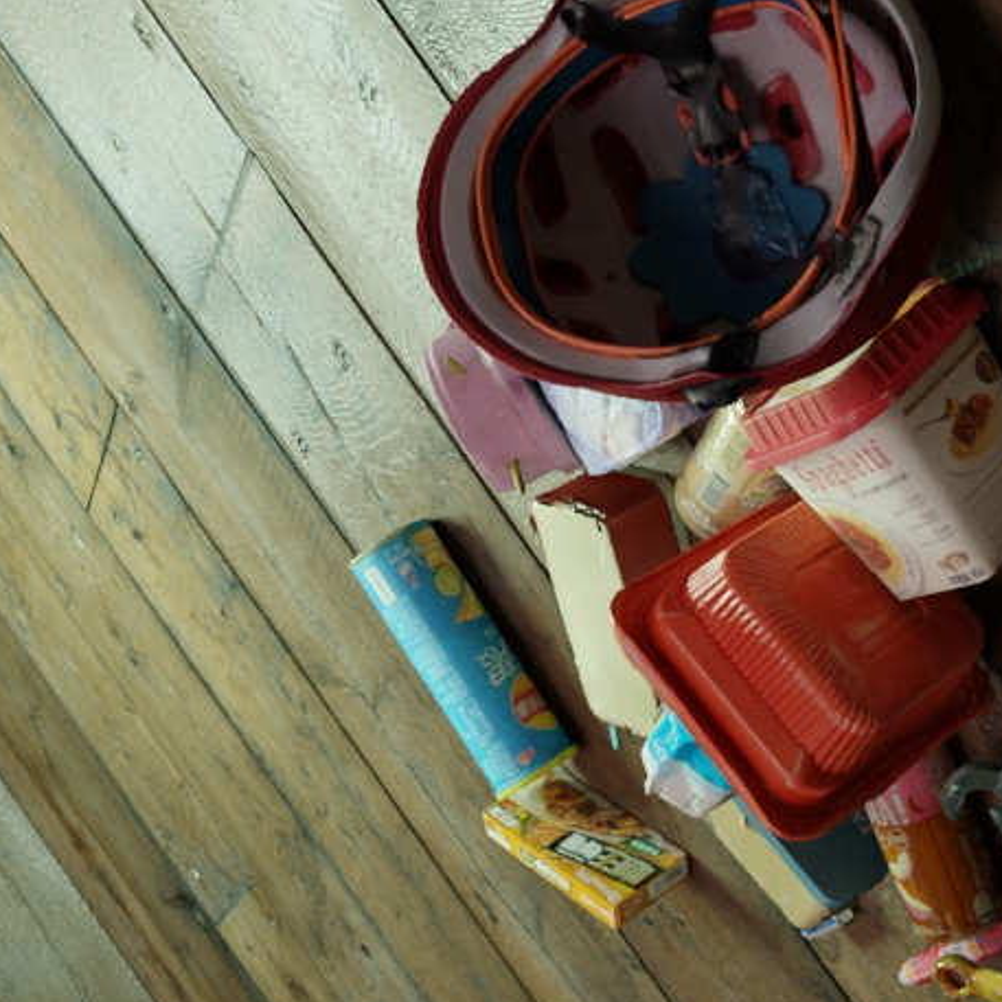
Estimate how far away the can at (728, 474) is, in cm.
111.6
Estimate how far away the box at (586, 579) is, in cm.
129.2
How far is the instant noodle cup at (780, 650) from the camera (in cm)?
103.9
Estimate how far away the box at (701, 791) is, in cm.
124.7
